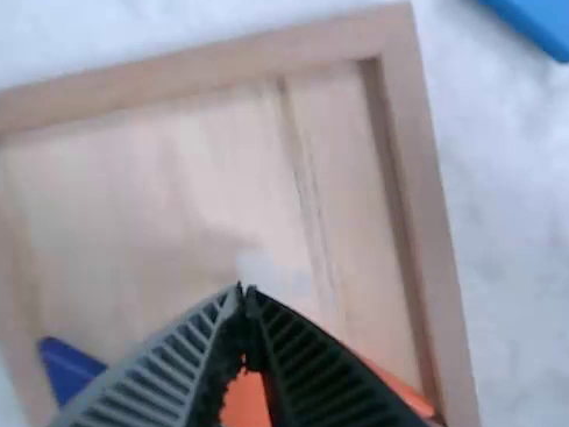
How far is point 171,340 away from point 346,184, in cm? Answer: 5.3 centimetres
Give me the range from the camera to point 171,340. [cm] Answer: 10.6 centimetres
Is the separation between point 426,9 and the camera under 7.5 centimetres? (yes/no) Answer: No
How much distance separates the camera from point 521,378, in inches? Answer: 5.6 inches
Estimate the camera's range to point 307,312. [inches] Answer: 5.2 inches
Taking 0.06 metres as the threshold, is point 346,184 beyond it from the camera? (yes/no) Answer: Yes
